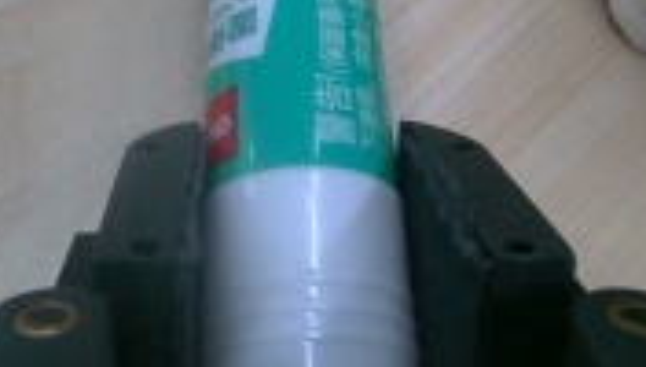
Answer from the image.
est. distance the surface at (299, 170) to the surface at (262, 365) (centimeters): 2.2
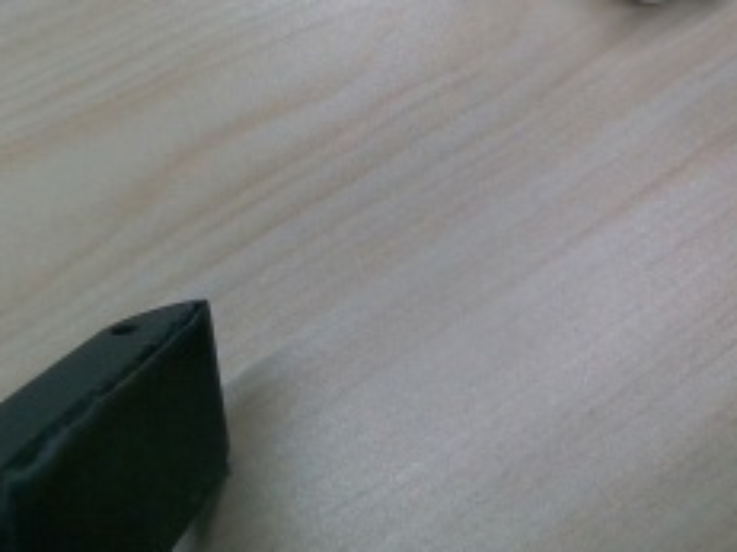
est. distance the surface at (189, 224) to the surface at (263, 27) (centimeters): 4.6
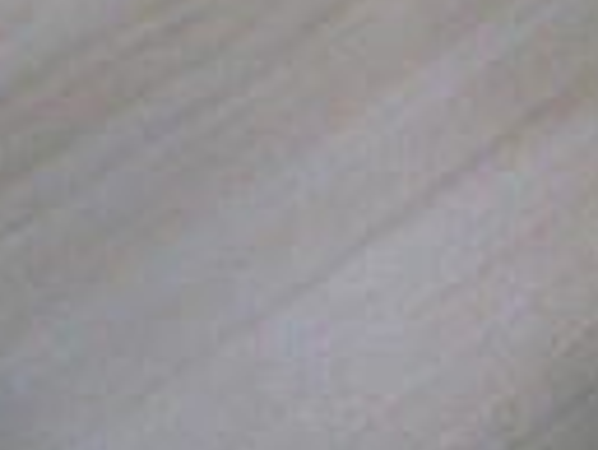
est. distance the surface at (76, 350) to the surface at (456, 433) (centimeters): 4.3
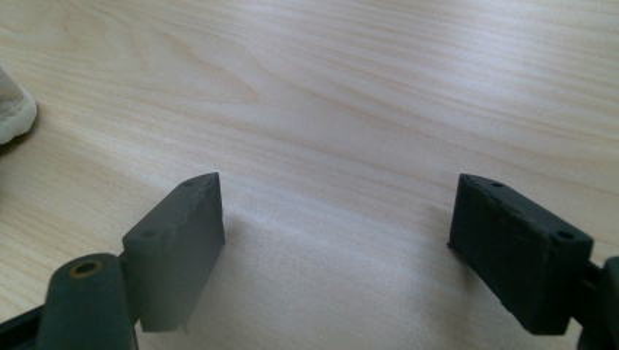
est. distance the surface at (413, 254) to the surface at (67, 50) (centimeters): 18.0
